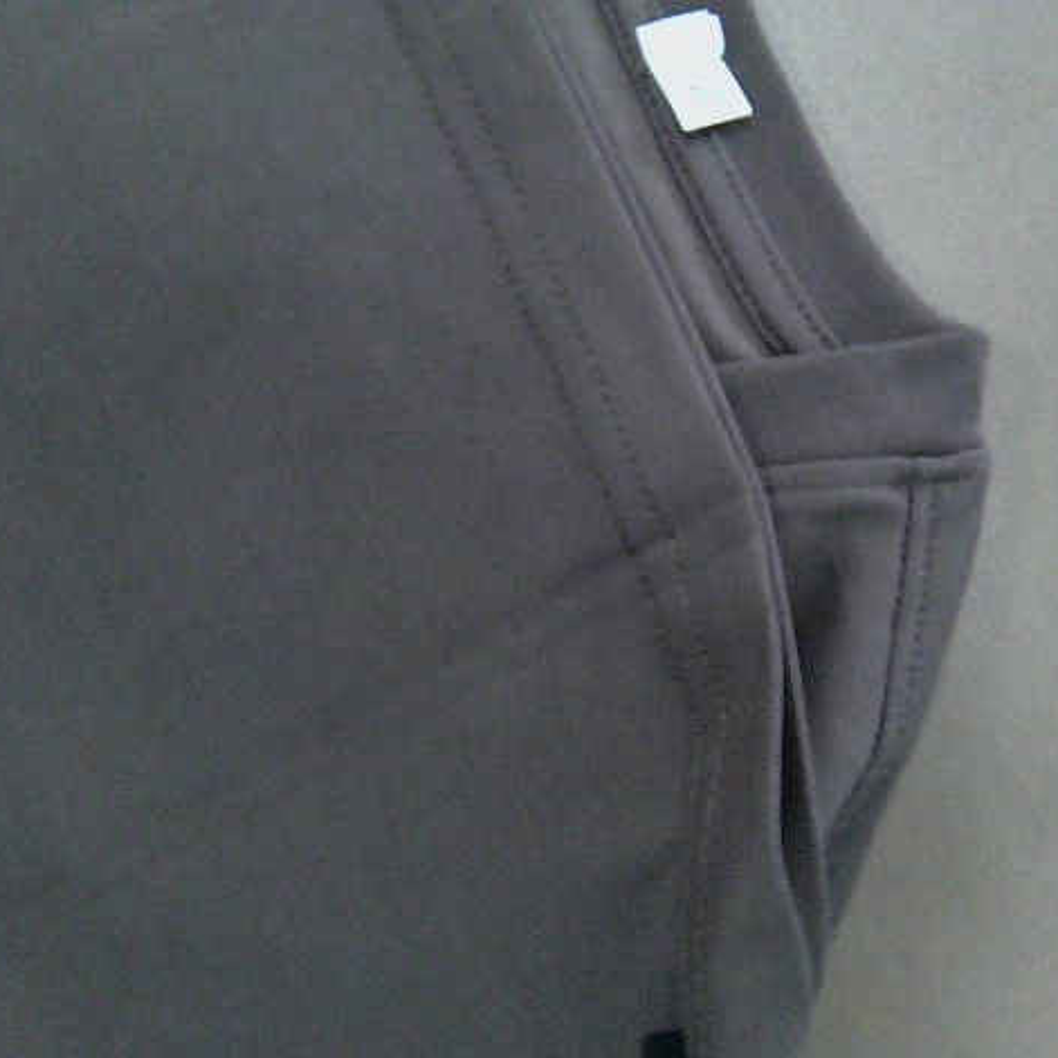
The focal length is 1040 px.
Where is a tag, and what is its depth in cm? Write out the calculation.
Position in the image: (695, 70)
Edges: (660, 85), (723, 62)
Apparent span = √((723 - 660)² + (85 - 62)²) = 67 px
True span ≈ 1.1 cm
Depth = focal length × true span / apparent span = 1040 × 1.1 / 67 = 17.1 cm
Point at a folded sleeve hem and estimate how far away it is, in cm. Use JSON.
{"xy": [865, 562], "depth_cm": 15.4}
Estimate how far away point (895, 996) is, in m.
0.154
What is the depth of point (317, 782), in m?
0.149
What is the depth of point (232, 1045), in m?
0.145
